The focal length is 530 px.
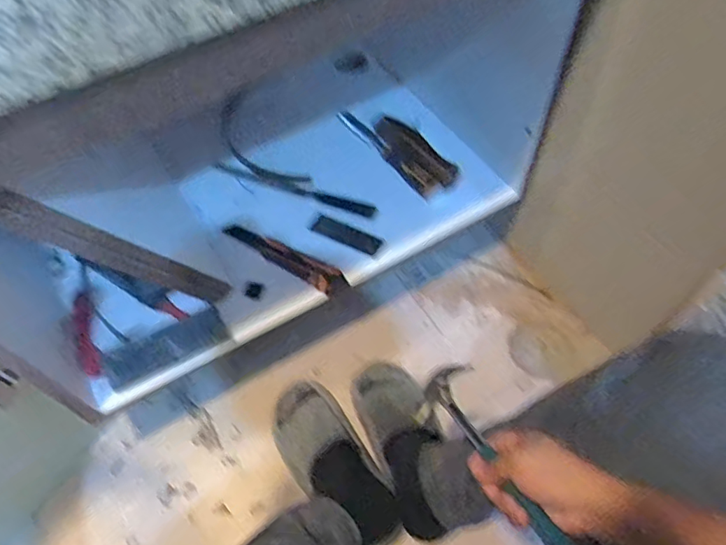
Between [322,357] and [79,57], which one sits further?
[322,357]

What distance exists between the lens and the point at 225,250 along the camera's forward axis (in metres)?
0.892

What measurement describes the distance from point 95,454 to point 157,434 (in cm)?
10.0

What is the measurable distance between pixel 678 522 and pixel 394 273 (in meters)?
0.693

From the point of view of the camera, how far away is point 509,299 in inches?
39.60

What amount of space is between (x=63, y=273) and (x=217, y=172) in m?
0.321

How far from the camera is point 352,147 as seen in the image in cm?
100.4

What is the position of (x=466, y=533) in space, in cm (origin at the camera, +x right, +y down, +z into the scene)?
(15.0, 37.8, 76.7)

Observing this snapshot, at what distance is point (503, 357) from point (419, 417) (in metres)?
0.344

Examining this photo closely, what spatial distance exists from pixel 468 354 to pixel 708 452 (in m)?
0.483

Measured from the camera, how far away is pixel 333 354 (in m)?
0.953

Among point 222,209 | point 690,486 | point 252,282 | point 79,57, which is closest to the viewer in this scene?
point 79,57

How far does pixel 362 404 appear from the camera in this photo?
889 millimetres

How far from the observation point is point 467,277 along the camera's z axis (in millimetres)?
1037

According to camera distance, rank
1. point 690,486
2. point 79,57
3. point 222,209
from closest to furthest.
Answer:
point 79,57 → point 690,486 → point 222,209

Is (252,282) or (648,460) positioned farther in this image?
(252,282)

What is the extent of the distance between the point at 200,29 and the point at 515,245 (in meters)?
0.823

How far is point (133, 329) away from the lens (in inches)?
31.98

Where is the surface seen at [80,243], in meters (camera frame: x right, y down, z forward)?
(-0.329, -0.034, 0.617)

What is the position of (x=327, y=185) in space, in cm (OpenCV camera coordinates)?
(-6.4, -15.7, 96.6)

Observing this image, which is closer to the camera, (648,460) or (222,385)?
(648,460)

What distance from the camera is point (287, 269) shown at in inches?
33.89

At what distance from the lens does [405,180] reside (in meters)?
0.962
